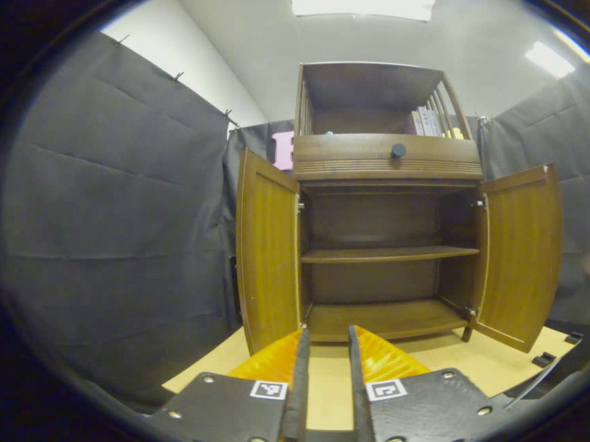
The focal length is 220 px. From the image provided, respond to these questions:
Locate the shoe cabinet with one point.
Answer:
(387, 192)

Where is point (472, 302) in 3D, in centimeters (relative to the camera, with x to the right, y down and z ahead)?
(52.5, 28.9, 46.1)

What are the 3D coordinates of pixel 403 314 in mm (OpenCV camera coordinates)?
(358, 367, 618)

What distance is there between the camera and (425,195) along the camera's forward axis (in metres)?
0.757

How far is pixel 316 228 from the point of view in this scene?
84.6 centimetres

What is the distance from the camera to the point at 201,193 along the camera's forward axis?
1303 millimetres

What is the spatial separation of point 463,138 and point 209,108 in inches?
63.16

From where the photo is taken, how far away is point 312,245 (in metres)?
0.847

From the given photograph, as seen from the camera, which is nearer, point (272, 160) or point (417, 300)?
point (417, 300)

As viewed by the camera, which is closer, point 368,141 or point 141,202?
point 368,141

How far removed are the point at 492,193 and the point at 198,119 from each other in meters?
1.623

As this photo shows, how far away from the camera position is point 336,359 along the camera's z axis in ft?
1.619

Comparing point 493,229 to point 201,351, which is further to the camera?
point 201,351

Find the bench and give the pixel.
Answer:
(487, 361)

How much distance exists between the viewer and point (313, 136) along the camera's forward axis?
0.608 m

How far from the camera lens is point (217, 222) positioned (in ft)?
4.705

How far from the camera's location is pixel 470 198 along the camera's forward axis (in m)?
0.544

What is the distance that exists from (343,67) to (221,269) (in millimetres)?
1460

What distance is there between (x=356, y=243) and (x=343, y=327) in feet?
1.216
